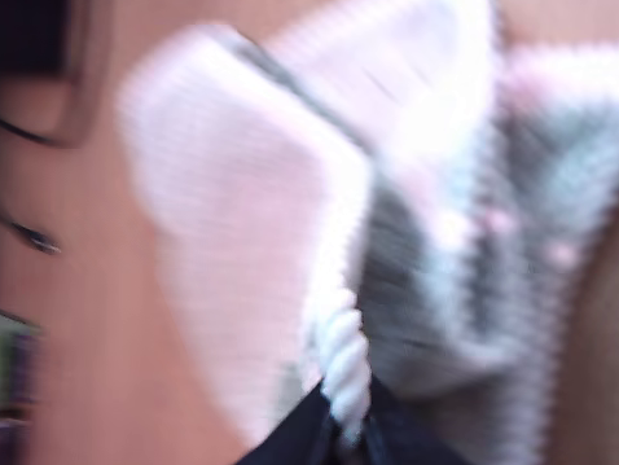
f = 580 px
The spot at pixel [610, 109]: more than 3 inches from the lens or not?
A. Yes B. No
A.
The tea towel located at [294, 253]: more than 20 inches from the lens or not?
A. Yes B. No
B.
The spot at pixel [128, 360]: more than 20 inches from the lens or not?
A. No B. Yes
A.
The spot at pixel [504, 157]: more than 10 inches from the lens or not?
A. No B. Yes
A.
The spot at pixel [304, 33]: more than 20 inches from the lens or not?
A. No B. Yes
A.
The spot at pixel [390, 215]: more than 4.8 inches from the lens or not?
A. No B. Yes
B.
